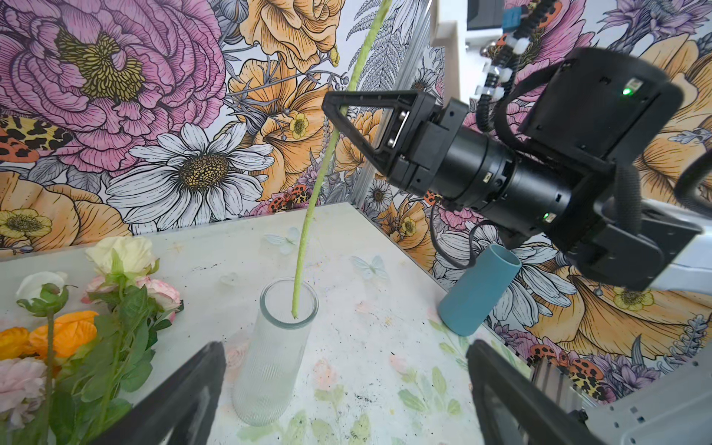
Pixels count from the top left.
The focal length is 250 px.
(1) If a perception system reported the pink bloom seen at [161, 291]'s side relative to the gripper in the camera view without error, which side would it report, right or left?
Solution: Left.
(2) Which direction of camera yaw, left or right, would bring the pink bloom seen at [161, 291] closer to the middle of the image?
Solution: Left.
